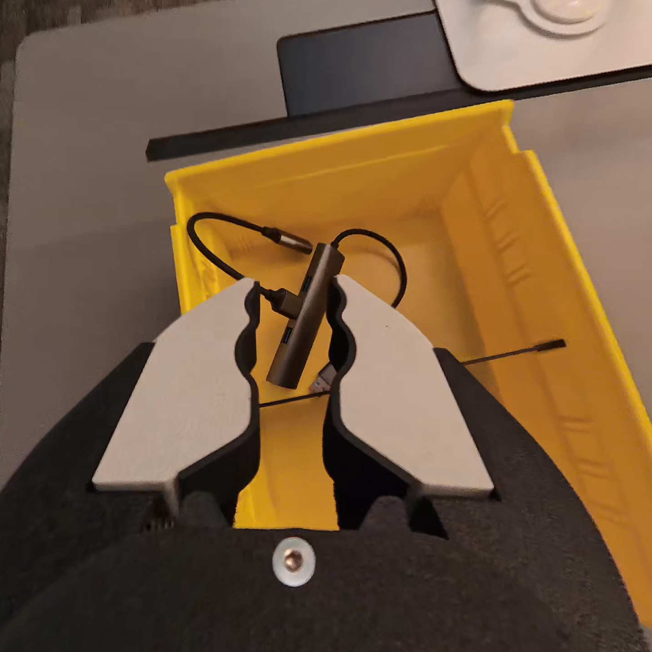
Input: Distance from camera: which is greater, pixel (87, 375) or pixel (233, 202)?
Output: pixel (87, 375)
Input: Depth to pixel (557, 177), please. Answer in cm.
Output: Maybe 32 cm.
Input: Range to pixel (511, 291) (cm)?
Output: Around 25 cm.
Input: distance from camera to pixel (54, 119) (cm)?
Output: Somewhere near 33 cm.
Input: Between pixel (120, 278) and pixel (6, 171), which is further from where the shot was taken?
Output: Pixel (6, 171) is more distant.
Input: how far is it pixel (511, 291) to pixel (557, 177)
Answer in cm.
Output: Somewhere around 15 cm.
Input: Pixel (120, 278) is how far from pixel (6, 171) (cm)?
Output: Best guess: 130 cm.
